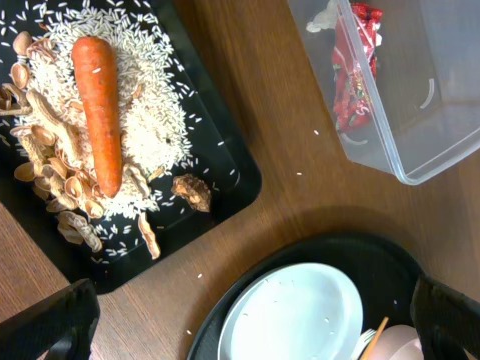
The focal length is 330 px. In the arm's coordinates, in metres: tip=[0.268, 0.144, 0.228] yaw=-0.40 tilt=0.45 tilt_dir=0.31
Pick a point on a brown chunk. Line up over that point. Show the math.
Brown chunk: pixel (191, 189)
Spot straight below the gripper: (172, 177)
Gap right in the image ≈ 0.015 m
Gap up in the image ≈ -0.010 m
Image right, in the arm's axes = (cos(yaw), sin(yaw)) = (cos(-0.40), sin(-0.40)) = (0.921, -0.389)
Image up, in the arm's axes = (-sin(yaw), cos(yaw)) = (0.389, 0.921)
Move = gap right × image right + gap up × image up = 0.015 × (0.921, -0.389) + (-0.010) × (0.389, 0.921) = (0.010, -0.015) m
Goal = tip + move = (0.268, 0.144) + (0.010, -0.015) = (0.278, 0.129) m
Distance to move = √(0.010² + (-0.015)²) = 0.018 m
Already lined up (within 0.02 m)? 0.018 < 0.02, so yes
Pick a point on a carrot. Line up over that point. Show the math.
Carrot: pixel (93, 53)
Spot straight below the gripper: (172, 177)
Gap right in the image ≈ -0.060 m
Gap up in the image ≈ 0.104 m
Image right, in the arm's axes = (cos(yaw), sin(yaw)) = (cos(-0.40), sin(-0.40)) = (0.921, -0.389)
Image up, in the arm's axes = (-sin(yaw), cos(yaw)) = (0.389, 0.921)
Move = gap right × image right + gap up × image up = -0.060 × (0.921, -0.389) + 0.104 × (0.389, 0.921) = (-0.015, 0.119) m
Goal = tip + move = (0.268, 0.144) + (-0.015, 0.119) = (0.253, 0.263) m
Distance to move = √((-0.015)² + 0.119²) = 0.120 m
Already lined up (within 0.02 m)? 0.120 ≥ 0.02, so no
